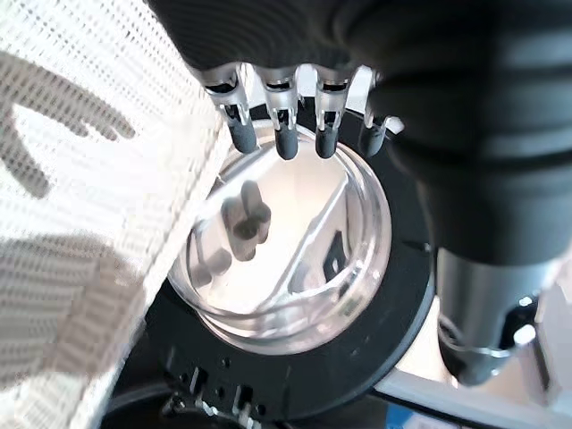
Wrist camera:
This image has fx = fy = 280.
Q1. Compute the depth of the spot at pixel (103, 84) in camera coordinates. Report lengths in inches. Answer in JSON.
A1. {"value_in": 9.9}

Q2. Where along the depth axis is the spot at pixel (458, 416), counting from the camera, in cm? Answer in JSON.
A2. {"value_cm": 31.2}

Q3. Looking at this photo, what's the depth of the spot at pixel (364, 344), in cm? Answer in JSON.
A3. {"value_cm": 30.2}

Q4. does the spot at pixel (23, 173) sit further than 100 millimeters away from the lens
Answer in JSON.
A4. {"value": true}

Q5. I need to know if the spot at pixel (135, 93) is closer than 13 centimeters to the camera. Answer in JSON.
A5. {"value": false}

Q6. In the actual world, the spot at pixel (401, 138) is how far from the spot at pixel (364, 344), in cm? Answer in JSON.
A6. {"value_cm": 28.4}

